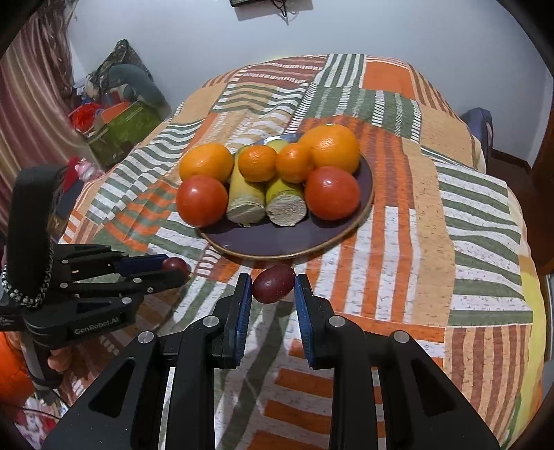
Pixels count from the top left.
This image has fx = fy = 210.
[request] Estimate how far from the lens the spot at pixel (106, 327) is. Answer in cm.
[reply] 9.0 centimeters
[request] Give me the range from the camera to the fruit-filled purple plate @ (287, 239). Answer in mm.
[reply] 179 millimeters
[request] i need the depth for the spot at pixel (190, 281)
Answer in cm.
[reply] 18.1 centimeters
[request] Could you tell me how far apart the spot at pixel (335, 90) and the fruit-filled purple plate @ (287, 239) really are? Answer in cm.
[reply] 33.1 centimeters
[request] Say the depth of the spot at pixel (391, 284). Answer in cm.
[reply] 13.8 centimeters
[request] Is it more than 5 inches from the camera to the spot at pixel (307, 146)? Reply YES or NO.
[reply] YES
